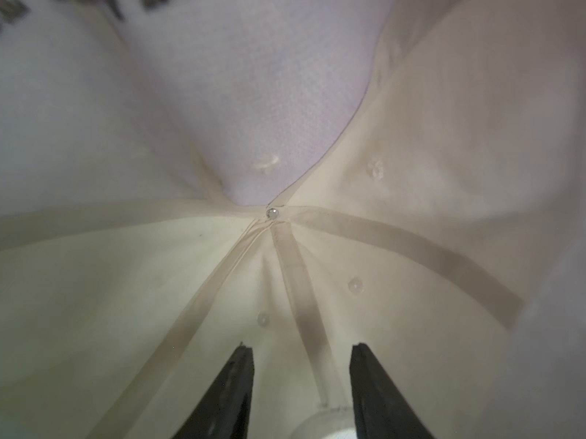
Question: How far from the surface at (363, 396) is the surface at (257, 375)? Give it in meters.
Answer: 0.130 meters.

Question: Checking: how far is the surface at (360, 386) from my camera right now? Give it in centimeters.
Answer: 7.9 centimeters.

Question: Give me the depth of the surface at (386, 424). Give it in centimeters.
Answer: 6.0 centimeters.

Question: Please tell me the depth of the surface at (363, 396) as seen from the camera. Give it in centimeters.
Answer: 7.6 centimeters.

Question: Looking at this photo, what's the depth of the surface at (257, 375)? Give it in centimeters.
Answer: 18.3 centimeters.

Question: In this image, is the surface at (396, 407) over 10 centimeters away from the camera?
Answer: No.

